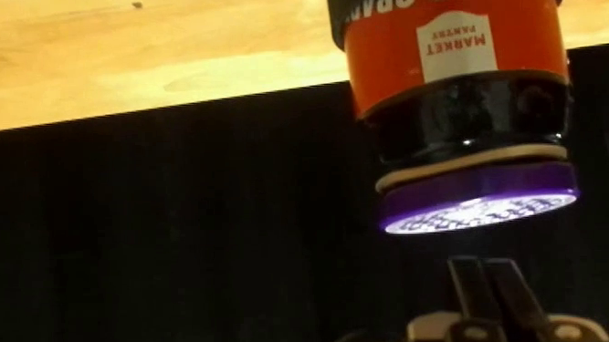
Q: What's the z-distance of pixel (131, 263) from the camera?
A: Looks like 734 millimetres.
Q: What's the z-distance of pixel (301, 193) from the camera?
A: It's roughly 738 millimetres from the lens.
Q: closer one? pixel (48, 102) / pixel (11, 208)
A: That's pixel (48, 102).
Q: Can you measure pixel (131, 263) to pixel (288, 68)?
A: Estimated: 370 millimetres.
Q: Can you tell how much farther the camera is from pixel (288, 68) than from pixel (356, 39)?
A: Depth difference is 238 millimetres.
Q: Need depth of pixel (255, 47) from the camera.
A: Maybe 413 millimetres.
